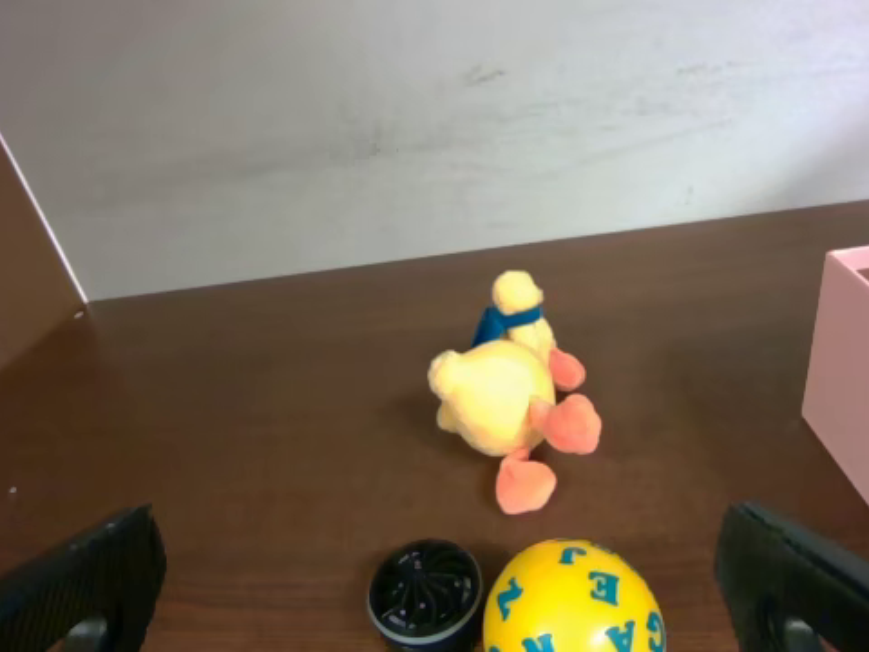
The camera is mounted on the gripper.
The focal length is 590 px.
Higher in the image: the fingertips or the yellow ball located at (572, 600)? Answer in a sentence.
The fingertips are higher in the image.
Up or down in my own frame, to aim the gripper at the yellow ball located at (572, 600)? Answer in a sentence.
In the end effector's frame, the vertical direction toward the yellow ball located at (572, 600) is down.
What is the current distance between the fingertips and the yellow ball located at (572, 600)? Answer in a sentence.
Right now, the yellow ball located at (572, 600) is 13.8 centimeters from the gripper tips.
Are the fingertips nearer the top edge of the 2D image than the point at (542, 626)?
Yes.
